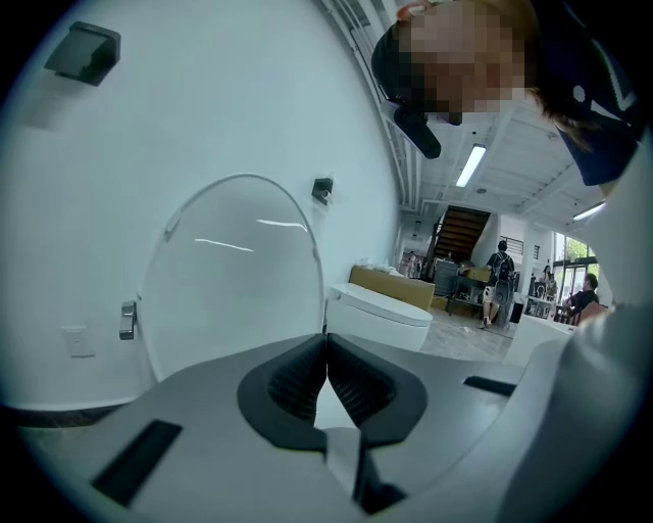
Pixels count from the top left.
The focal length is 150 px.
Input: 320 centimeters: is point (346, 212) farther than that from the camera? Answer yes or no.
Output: No
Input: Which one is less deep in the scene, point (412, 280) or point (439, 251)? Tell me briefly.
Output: Point (412, 280) is the nearer one.
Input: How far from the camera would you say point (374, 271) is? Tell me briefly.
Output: That's 151 centimeters.
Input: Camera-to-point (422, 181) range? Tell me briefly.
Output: Its depth is about 311 centimeters.
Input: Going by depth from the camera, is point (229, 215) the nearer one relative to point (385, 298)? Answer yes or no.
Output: Yes
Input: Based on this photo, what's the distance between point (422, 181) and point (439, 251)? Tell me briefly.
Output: I'd say 231 centimeters.
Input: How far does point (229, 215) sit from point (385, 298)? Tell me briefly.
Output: Just about 114 centimeters.
